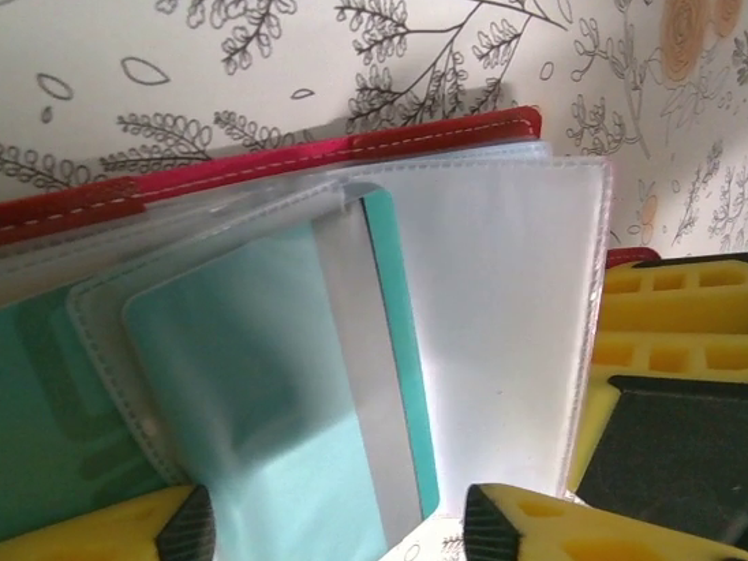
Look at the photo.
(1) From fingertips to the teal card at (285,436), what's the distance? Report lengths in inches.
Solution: Approximately 0.6 in.
